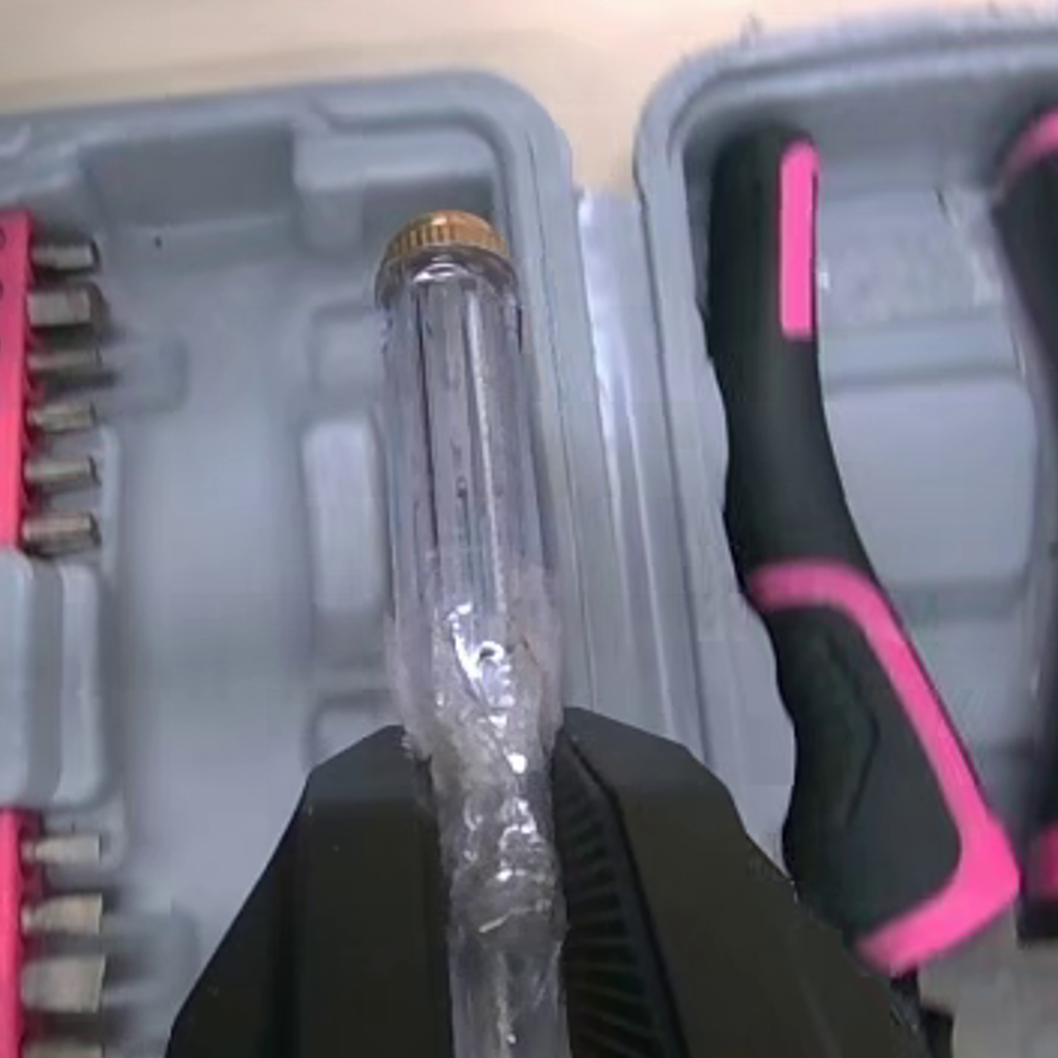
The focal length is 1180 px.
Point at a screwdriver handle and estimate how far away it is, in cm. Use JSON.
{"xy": [897, 852], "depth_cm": 12.9}
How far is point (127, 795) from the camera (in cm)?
14.9
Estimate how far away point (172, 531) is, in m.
0.155
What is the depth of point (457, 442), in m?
0.108
